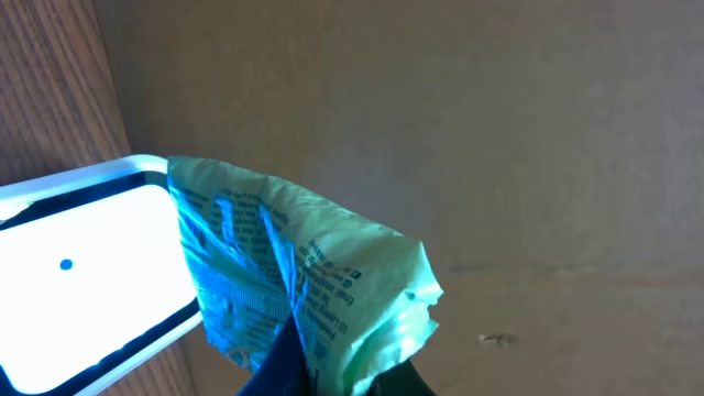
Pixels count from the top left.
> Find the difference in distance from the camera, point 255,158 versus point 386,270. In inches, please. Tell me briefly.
Roughly 6.6 inches.
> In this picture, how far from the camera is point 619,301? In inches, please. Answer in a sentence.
The camera is 7.1 inches from point 619,301.
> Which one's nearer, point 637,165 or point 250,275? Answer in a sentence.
Point 250,275 is closer.
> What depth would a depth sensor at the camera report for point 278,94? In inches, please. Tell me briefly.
Roughly 8.8 inches.
